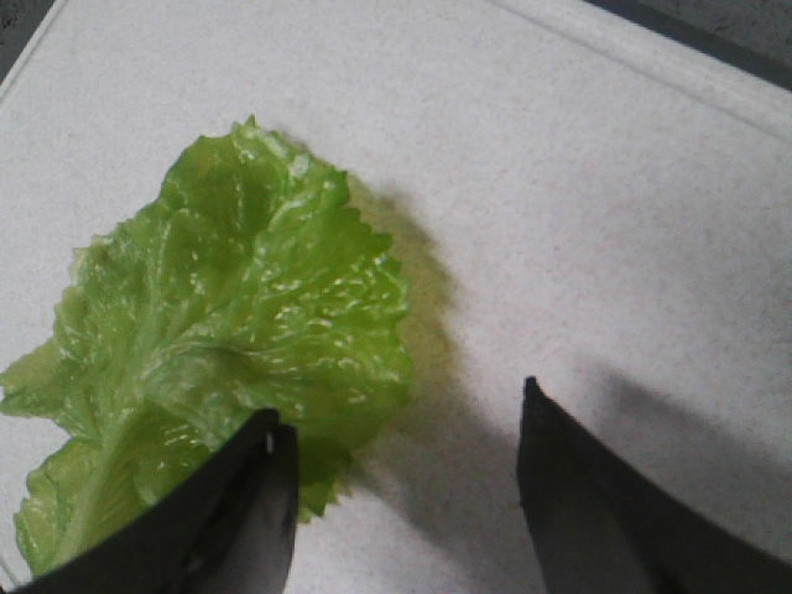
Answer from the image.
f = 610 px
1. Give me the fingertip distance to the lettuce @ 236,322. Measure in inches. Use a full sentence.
The gap from the gripper tips to the lettuce @ 236,322 is around 2.2 in.
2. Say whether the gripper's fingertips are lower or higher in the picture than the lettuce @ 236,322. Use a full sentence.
In the picture, the gripper's fingertips appear lower than the lettuce @ 236,322.
